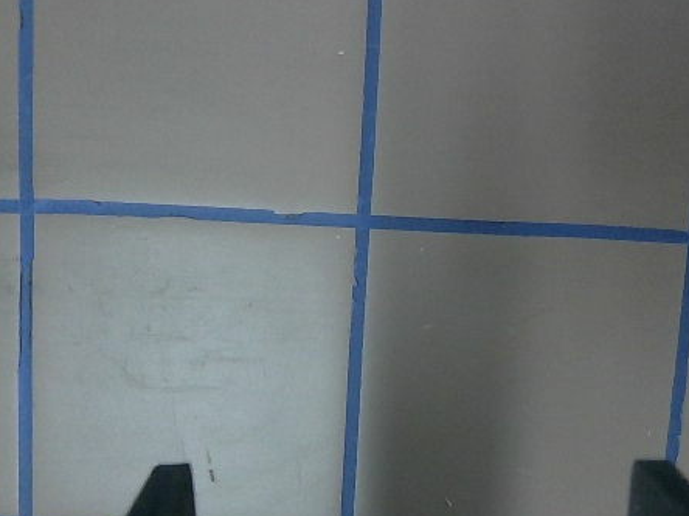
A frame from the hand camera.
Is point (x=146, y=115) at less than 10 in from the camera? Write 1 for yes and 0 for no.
0

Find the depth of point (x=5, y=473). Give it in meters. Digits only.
0.531

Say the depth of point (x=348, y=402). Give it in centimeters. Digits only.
52.5

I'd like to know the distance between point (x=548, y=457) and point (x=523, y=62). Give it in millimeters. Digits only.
285

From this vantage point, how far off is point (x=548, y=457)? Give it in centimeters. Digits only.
52.7

